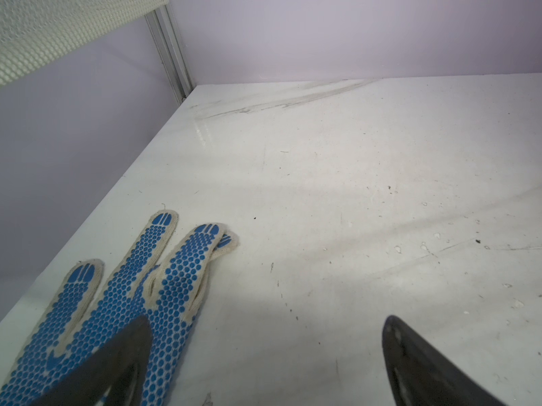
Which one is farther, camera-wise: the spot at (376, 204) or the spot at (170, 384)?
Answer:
the spot at (376, 204)
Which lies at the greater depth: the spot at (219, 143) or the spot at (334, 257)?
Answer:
the spot at (219, 143)
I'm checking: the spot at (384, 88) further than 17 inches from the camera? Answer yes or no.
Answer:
no
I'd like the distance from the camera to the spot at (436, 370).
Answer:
~2.7 inches
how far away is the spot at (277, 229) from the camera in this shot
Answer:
~7.9 inches
